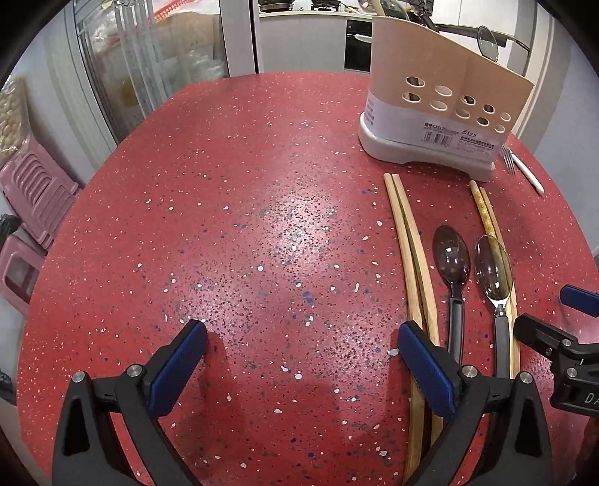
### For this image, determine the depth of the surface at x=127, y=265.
13.7 centimeters

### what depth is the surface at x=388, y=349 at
10.8 centimeters

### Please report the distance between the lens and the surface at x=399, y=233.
14.2 centimeters

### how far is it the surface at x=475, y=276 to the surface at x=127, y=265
25.2 centimeters

